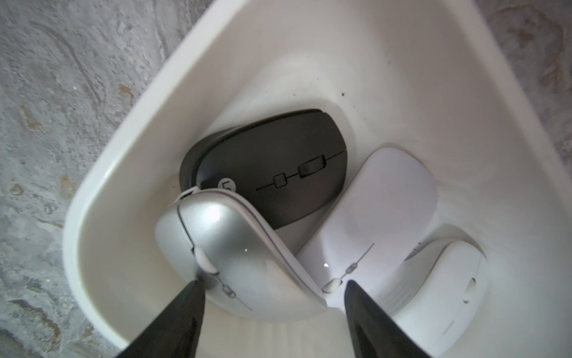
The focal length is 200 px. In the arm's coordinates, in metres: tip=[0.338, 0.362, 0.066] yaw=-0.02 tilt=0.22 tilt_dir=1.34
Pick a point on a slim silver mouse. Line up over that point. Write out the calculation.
Slim silver mouse: at (219, 242)
Spot straight below the gripper: (276, 290)
Error right in the picture ≈ -0.025 m
Error up in the picture ≈ 0.026 m
Picture right, in the arm's axes = (cos(yaw), sin(yaw)) = (cos(-0.02), sin(-0.02)) = (1.000, -0.020)
Picture up, in the arm's axes = (-sin(yaw), cos(yaw)) = (0.020, 1.000)
Move = error right × picture right + error up × picture up = -0.025 × (1.000, -0.020) + 0.026 × (0.020, 1.000) = (-0.024, 0.026) m
Target = tip + move = (0.338, 0.362) + (-0.024, 0.026) = (0.314, 0.388) m
Distance to move = √((-0.024)² + 0.026²) = 0.035 m
Already lined up (within 0.02 m)? 0.035 ≥ 0.02, so no
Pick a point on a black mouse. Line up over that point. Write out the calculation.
Black mouse: at (278, 159)
Spot straight below the gripper: (276, 290)
Error right in the picture ≈ 0.002 m
Error up in the picture ≈ 0.054 m
Picture right, in the arm's axes = (cos(yaw), sin(yaw)) = (cos(-0.02), sin(-0.02)) = (1.000, -0.020)
Picture up, in the arm's axes = (-sin(yaw), cos(yaw)) = (0.020, 1.000)
Move = error right × picture right + error up × picture up = 0.002 × (1.000, -0.020) + 0.054 × (0.020, 1.000) = (0.003, 0.054) m
Target = tip + move = (0.338, 0.362) + (0.003, 0.054) = (0.341, 0.416) m
Distance to move = √(0.003² + 0.054²) = 0.054 m
Already lined up (within 0.02 m)? 0.054 ≥ 0.02, so no
